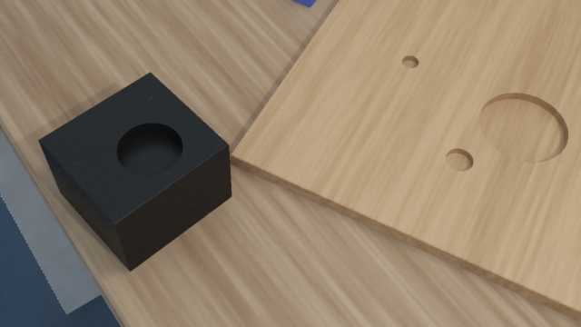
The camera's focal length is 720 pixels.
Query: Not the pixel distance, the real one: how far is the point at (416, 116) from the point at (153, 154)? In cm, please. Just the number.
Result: 14
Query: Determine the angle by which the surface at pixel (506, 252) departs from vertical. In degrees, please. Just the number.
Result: 90
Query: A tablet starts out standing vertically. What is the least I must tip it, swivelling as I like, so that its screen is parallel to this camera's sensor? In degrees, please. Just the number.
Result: 55
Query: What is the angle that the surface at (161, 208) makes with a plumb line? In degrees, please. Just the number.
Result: 0
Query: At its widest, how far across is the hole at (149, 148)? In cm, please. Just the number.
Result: 3
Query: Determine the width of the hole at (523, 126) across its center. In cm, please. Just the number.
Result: 5
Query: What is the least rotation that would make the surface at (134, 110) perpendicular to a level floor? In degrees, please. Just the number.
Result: 90
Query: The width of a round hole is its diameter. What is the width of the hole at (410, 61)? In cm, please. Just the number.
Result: 1
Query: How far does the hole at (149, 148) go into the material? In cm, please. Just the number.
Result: 1
